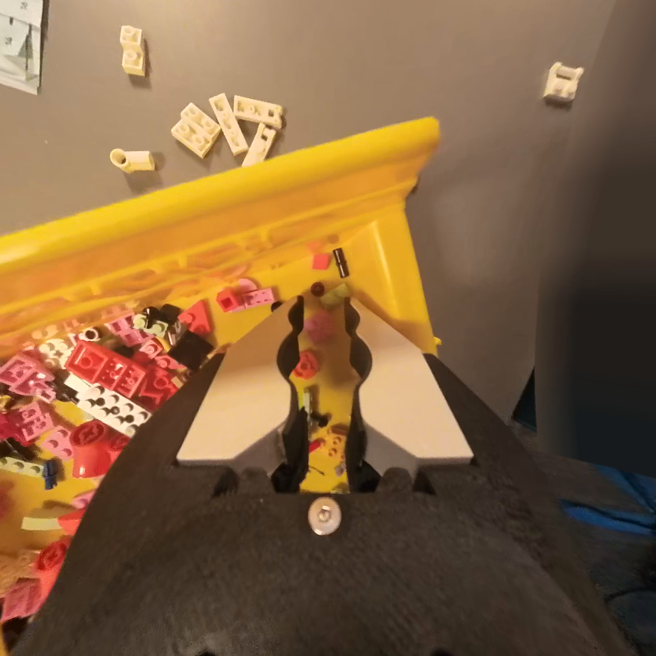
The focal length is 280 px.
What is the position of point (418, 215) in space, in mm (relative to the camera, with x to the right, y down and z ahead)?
(52, -64, 157)

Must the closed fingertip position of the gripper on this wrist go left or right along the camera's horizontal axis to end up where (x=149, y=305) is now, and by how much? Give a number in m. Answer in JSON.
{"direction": "left", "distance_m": 0.089}

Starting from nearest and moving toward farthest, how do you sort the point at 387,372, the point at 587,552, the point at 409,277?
the point at 387,372, the point at 409,277, the point at 587,552

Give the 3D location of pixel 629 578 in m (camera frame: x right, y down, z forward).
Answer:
(1.391, 1.155, 1.270)

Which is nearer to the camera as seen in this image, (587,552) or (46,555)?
(46,555)

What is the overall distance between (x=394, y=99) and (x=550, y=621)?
192 millimetres

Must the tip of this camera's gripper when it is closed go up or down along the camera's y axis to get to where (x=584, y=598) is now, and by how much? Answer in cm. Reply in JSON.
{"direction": "down", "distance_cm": 5.8}

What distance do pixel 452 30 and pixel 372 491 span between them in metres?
0.26

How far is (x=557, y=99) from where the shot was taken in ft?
0.51

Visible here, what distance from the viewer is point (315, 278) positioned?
15.3 centimetres

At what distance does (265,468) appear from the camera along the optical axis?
0.07 meters

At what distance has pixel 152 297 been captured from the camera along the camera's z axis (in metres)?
0.11

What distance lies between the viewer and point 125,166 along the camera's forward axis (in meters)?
0.13

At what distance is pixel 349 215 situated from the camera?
0.296ft

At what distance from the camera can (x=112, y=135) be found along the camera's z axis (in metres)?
0.13

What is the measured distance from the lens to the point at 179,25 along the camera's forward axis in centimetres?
12.4

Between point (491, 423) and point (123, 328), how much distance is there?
16.7cm

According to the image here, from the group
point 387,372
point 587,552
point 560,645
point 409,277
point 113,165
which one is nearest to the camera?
point 560,645

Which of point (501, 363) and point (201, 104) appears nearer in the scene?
point (201, 104)

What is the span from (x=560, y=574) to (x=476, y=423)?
3.0 centimetres

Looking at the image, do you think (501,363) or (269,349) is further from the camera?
(501,363)

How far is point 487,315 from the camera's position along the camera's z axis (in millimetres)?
176

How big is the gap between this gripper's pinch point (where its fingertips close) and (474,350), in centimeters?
10.4

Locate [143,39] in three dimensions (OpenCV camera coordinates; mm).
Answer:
(-82, -128, 123)

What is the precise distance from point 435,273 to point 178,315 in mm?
147

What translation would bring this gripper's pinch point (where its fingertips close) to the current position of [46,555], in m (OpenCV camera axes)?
(-0.157, 0.142, 0.002)

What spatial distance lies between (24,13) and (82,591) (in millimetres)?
207
